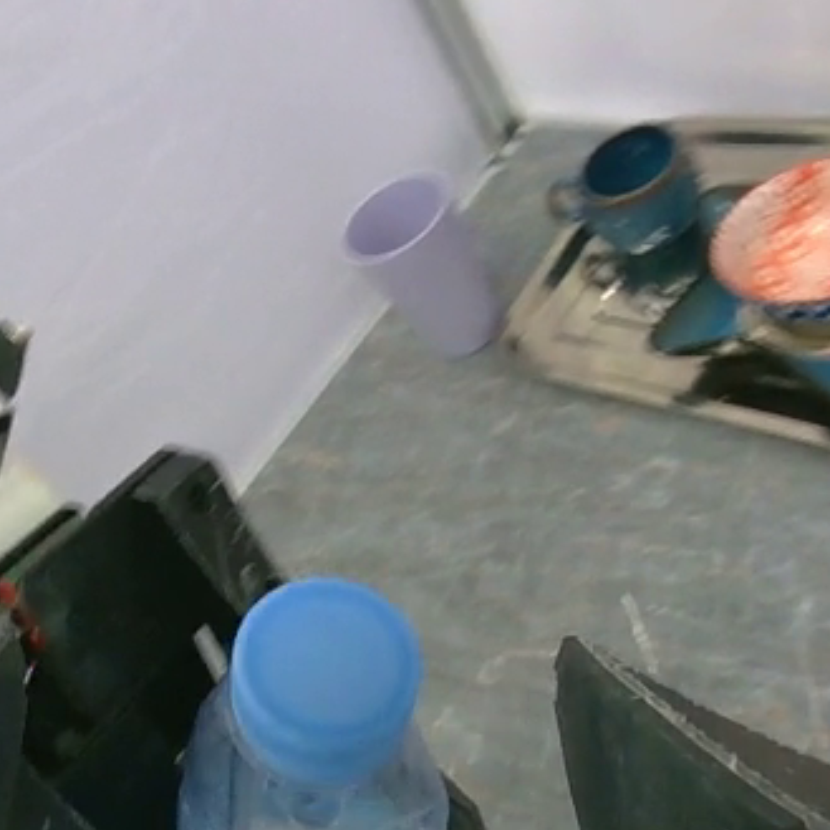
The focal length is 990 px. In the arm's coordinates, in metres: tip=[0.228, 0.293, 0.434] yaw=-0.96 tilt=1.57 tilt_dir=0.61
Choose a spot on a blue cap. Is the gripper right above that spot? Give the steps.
Blue cap: at (326, 667)
Spot straight below the gripper: (341, 705)
Gap right in the image ~ -0.001 m
Gap up in the image ~ 0.007 m
Image right, in the arm's axes = (cos(yaw), sin(yaw)) = (cos(-0.96), sin(-0.96)) = (0.574, -0.819)
Image up, in the arm's axes = (-sin(yaw), cos(yaw)) = (0.819, 0.574)
Move = gap right * image right + gap up * image up = -0.001 * (0.574, -0.819) + 0.007 * (0.819, 0.574) = (0.005, 0.005) m
Target = tip + move = (0.228, 0.293) + (0.005, 0.005) = (0.233, 0.298) m
Length of the move = sqrt(0.005**2 + 0.005**2) = 0.007 m
Lined up (within 0.02 m)? 0.007 < 0.02, so yes
